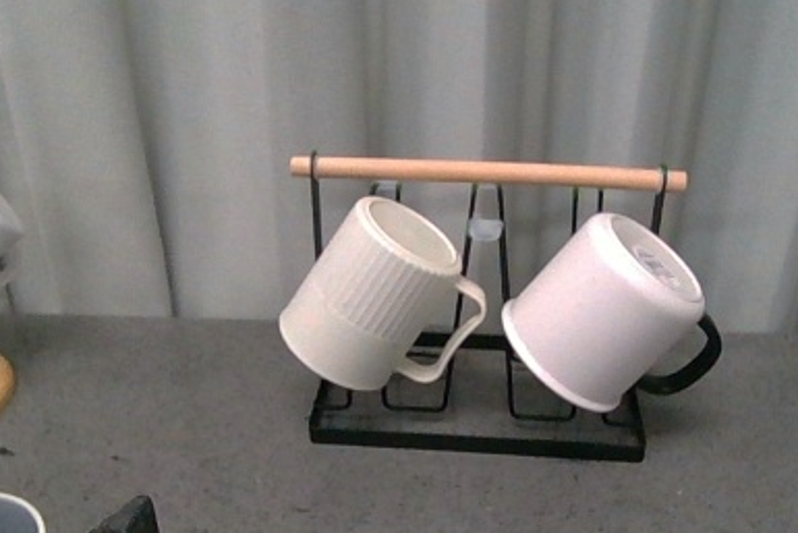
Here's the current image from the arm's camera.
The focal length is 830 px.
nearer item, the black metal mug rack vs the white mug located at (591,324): The white mug
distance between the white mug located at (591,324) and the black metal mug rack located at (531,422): 5.1 inches
